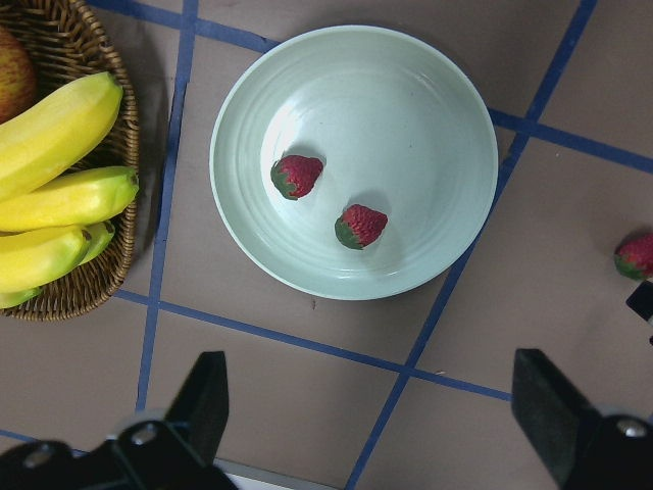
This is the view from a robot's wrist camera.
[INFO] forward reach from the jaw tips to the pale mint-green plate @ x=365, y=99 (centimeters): 19
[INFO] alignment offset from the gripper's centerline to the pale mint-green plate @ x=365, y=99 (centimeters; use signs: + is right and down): [1, -10]
